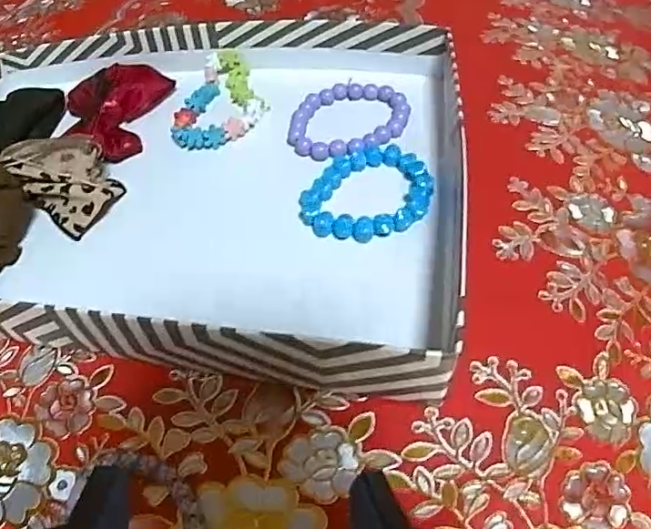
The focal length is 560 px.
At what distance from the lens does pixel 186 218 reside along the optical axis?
0.874ft

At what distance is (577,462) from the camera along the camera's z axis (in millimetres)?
181

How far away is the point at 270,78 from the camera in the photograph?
0.343 metres

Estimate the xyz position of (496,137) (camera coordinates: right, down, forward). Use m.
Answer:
(0.097, -0.072, 0.299)

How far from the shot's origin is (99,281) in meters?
0.244

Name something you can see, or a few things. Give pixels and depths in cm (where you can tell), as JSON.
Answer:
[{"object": "purple bracelet", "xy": [350, 117]}, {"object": "striped tray", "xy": [167, 345], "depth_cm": 19.4}, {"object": "blue bracelet", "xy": [368, 195]}]

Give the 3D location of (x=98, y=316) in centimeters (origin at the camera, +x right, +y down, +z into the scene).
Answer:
(-8.0, 1.8, 18.6)

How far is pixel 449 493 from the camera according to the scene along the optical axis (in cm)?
17.7

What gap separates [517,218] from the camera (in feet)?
0.848

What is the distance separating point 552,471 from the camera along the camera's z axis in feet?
0.589

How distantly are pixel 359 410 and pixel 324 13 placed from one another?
332mm

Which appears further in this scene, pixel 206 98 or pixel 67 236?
pixel 206 98

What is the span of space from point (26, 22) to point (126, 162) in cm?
34.8

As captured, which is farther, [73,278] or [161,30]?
[161,30]

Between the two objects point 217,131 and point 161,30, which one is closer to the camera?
point 217,131

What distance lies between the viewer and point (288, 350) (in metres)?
0.182

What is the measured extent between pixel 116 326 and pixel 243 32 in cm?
22.6
